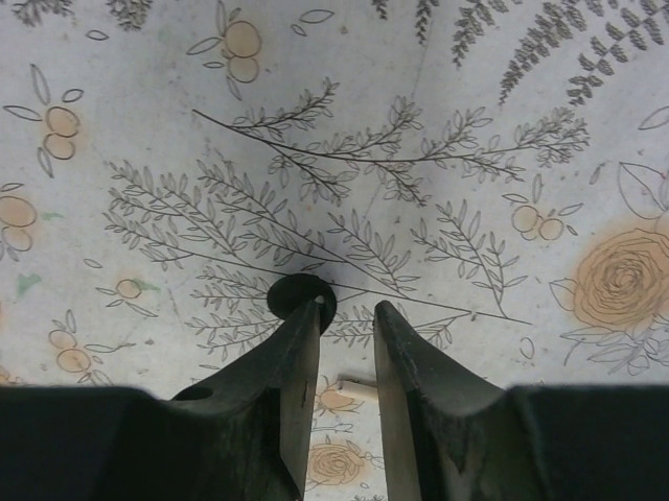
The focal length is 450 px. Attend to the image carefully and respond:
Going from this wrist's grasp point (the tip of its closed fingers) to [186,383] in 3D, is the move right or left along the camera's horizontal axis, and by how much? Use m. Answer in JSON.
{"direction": "left", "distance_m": 0.063}

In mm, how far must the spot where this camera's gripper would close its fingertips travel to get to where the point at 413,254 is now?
31

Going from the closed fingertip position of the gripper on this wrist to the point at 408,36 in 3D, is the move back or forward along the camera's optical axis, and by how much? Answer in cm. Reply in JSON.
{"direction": "back", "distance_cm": 2.1}

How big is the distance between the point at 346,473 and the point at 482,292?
4.12 inches

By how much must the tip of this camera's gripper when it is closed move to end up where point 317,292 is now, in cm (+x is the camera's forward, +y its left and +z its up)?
(1.0, 1.0, 0.5)

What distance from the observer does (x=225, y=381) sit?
0.269ft

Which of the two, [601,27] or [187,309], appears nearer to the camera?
[601,27]

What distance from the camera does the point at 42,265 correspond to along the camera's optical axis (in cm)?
15.9

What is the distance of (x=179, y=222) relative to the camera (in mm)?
152

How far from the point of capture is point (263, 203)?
14.9 centimetres

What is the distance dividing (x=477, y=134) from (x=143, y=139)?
10.3 cm

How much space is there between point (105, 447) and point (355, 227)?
0.125 meters

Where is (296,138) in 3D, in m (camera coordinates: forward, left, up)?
(0.141, 0.012, 0.035)

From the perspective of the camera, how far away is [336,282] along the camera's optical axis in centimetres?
16.1

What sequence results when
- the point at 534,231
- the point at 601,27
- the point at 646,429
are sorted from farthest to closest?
the point at 534,231 > the point at 601,27 > the point at 646,429

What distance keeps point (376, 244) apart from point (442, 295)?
3.2 cm

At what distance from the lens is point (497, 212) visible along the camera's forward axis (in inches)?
5.90

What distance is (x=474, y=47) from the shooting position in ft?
0.424

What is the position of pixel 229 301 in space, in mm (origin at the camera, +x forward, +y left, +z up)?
(164, 38, -18)

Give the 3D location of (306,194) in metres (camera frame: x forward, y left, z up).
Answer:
(0.148, 0.009, 0.018)

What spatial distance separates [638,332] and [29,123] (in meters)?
0.223

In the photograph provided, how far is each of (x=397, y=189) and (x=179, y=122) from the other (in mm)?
71

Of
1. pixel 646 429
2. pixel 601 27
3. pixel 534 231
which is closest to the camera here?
pixel 646 429

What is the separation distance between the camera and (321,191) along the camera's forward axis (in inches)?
5.81

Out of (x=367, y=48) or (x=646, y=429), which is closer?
(x=646, y=429)

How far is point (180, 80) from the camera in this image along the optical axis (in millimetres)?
134

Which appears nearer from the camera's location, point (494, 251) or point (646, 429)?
point (646, 429)
